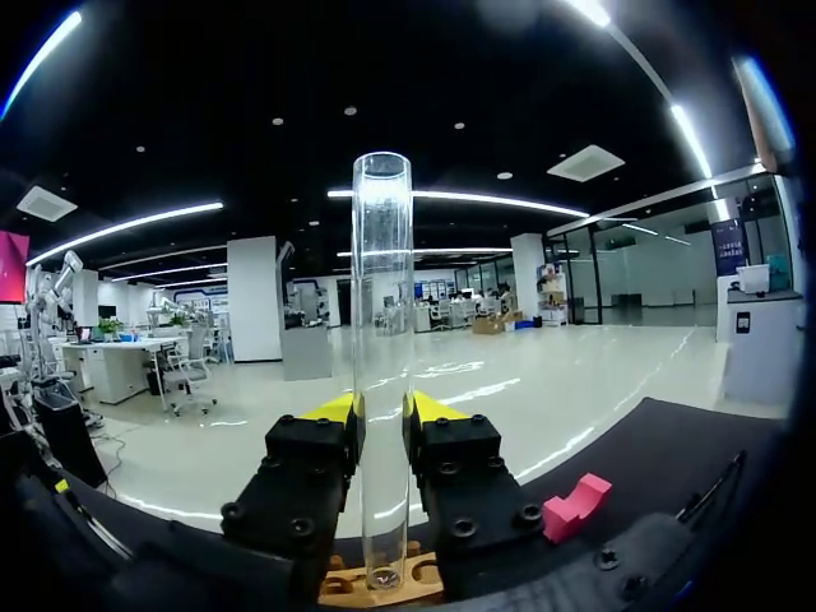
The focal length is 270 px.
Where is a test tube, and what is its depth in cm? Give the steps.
Pixel: (380, 203)
Edges: (353, 371), (409, 371)
Size in the image = 409 - 353 = 56 px
Physical size ≈ 2.0 cm
Depth = focal length * physical size / size in the image = 270 * 2.0 / 56 = 9.6 cm
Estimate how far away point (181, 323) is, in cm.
342.5
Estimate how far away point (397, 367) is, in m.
0.093
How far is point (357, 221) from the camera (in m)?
0.091
